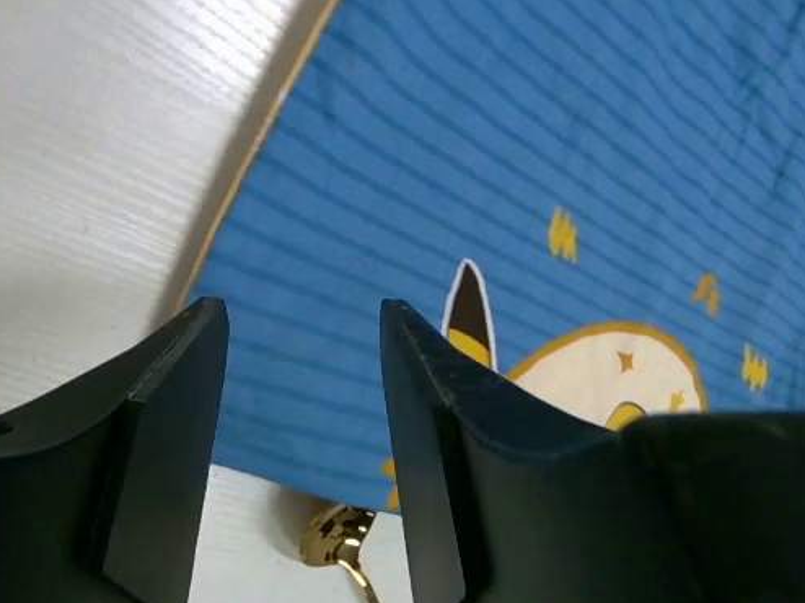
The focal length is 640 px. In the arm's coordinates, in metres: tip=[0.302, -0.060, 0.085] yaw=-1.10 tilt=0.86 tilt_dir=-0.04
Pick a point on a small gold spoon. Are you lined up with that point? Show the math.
Small gold spoon: at (331, 540)
Where the gripper would land if lowered straight down: (208, 263)
Error right in the picture ≈ 0.046 m
Error up in the picture ≈ -0.114 m
Picture right, in the arm's axes = (cos(yaw), sin(yaw)) = (cos(-1.10), sin(-1.10)) = (0.454, -0.891)
Picture up, in the arm's axes = (-sin(yaw), cos(yaw)) = (0.891, 0.454)
Move = error right × picture right + error up × picture up = 0.046 × (0.454, -0.891) + (-0.114) × (0.891, 0.454) = (-0.081, -0.093) m
New position = tip + move = (0.302, -0.060) + (-0.081, -0.093) = (0.221, -0.153) m
Length of the move = √((-0.081)² + (-0.093)²) = 0.123 m
Lined up (within 0.02 m)? 0.123 ≥ 0.02, so no
